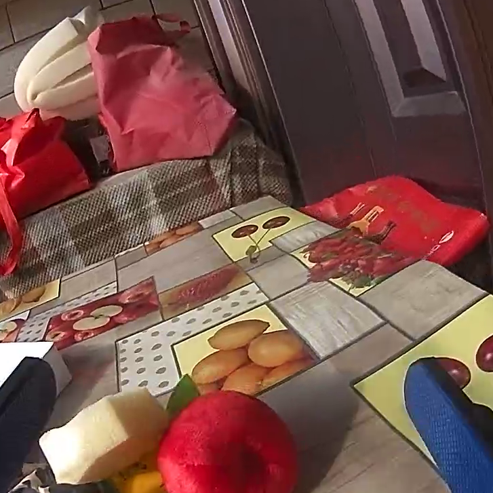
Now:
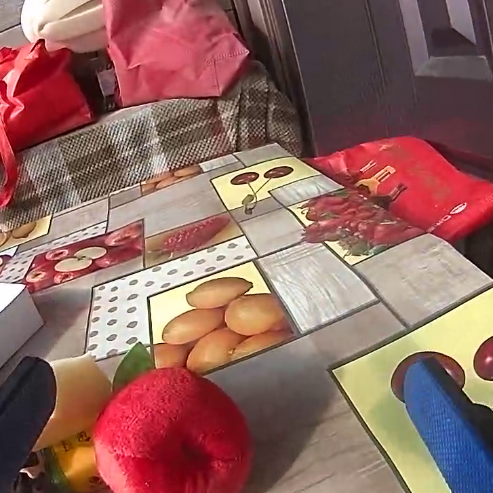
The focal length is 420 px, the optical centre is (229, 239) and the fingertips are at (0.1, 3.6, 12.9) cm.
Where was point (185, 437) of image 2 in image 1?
[244, 446]
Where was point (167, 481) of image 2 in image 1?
[231, 486]
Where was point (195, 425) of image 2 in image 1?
[251, 434]
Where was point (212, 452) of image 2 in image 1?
[268, 458]
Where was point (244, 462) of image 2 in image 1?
[293, 467]
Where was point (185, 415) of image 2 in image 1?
[242, 426]
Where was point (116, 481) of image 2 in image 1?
[185, 492]
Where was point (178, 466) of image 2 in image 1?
[239, 473]
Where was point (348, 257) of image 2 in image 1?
[352, 290]
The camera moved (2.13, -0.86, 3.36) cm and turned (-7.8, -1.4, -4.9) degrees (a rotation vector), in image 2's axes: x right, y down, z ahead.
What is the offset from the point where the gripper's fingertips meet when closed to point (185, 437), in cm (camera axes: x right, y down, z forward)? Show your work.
Same point in image 1: (244, 446)
Lens distortion: significant, but it mostly cancels in the depth
Without the rotation = (244, 446) rotated by (7.8, 1.4, 4.9) degrees = (239, 380)
Parallax in y = 380 - 437 = -57 px
Pixels from centre = 380 - 239 = 141 px
Depth = (focal length × move down - pixels from centre × move ahead) / parallax = (420 × (-0.86) - 141 × 3.36) / (-57) = (-361.2 - 473.76) / (-57) = -834.96 / (-57) = 14.6 cm
Right of the camera ≈ -1.7 cm
Down from the camera ≈ 7.5 cm
Offset = (right, down, depth) - fingertips = (-1.7, 7.5, 14.6) - (0.1, 3.6, 12.9) = (-1.8, 3.9, 1.7) cm
Would the fingertips close on that exact spot? no
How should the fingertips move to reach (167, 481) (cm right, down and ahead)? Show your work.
Same point in image 1: (231, 486)
Lens distortion: significant, but it mostly cancels in the depth
Without the rotation = (231, 486) rotated by (7.8, 1.4, 4.9) degrees = (223, 414)
Parallax in y = 414 - 481 = -67 px
Pixels from centre = 414 - 239 = 175 px
Depth = (focal length × move down - pixels from centre × move ahead) / parallax = (420 × (-0.86) - 175 × 3.36) / (-67) = (-361.2 - 588) / (-67) = -949.2 / (-67) = 14.2 cm
Right of the camera ≈ -2.4 cm
Down from the camera ≈ 9.4 cm
Offset = (right, down, depth) - fingertips = (-2.4, 9.4, 14.2) - (0.1, 3.6, 12.9) = (-2.5, 5.8, 1.3) cm
Would the fingertips close on that exact spot? no
